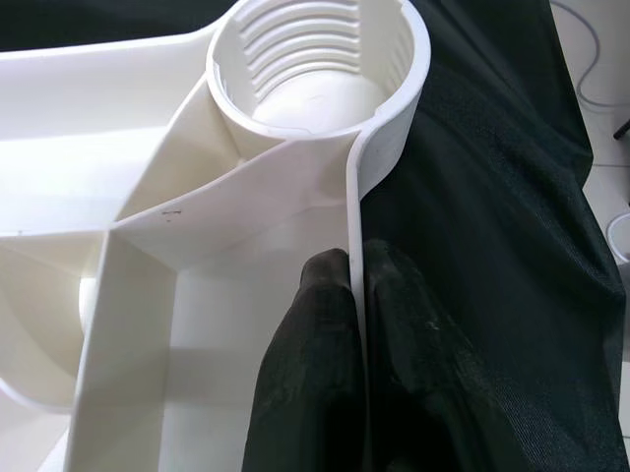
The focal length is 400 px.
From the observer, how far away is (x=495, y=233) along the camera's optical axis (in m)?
0.121

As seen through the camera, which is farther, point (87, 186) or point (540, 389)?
point (87, 186)

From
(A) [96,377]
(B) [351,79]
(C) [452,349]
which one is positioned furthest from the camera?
(B) [351,79]

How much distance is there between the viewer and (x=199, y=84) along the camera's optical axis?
113mm

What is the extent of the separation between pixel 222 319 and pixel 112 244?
3.8cm

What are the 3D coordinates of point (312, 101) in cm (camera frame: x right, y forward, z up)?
(-0.2, 13.9, 4.6)

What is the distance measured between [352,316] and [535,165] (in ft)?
0.314

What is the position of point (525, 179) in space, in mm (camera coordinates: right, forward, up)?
(66, 128, 18)

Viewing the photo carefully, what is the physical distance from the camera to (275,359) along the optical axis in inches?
2.50

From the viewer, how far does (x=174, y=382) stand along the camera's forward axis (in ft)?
0.385

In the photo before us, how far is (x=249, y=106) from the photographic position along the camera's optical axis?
0.133 meters

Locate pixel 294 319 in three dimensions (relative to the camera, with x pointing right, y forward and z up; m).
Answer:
(-0.004, 0.067, -0.014)

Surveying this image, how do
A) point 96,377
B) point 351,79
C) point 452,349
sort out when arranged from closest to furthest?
point 452,349 → point 96,377 → point 351,79

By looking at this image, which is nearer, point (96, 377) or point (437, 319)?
point (437, 319)

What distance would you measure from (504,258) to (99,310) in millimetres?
115

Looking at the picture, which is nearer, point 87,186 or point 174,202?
point 174,202

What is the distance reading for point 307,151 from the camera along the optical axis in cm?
10.0

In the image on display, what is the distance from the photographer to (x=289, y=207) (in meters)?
0.123

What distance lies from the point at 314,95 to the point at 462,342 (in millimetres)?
105

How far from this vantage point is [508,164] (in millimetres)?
130

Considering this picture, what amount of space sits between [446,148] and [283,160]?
58 millimetres

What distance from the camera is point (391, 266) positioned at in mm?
74
